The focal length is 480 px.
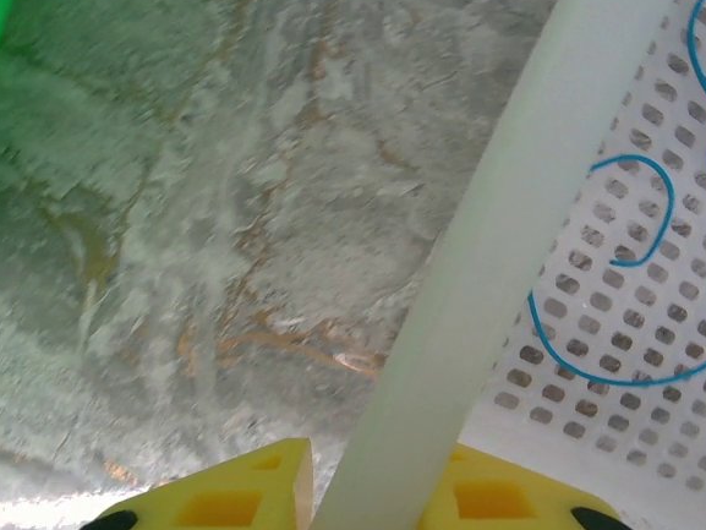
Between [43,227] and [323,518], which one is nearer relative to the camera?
[323,518]

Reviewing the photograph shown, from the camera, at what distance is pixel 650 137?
0.557 ft

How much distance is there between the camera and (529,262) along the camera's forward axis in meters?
0.063

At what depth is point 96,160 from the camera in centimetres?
14.5

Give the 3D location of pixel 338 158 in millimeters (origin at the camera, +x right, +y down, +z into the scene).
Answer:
(-5, -34, 155)

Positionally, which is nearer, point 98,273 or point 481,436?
point 98,273

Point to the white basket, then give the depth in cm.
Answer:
(529,167), 6.2 cm

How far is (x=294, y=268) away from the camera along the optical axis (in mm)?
159

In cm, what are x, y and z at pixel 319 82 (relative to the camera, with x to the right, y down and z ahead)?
(-1.1, -5.8, 15.4)

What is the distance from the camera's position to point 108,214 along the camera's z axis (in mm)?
147

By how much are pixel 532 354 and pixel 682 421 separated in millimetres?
73

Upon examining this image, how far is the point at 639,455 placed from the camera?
0.615 feet

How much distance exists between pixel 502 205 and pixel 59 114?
0.138m

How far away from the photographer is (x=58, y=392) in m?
0.149

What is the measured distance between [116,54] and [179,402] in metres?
0.111

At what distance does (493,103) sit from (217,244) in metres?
0.101

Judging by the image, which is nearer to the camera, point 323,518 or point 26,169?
point 323,518

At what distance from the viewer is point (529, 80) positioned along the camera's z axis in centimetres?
6.3
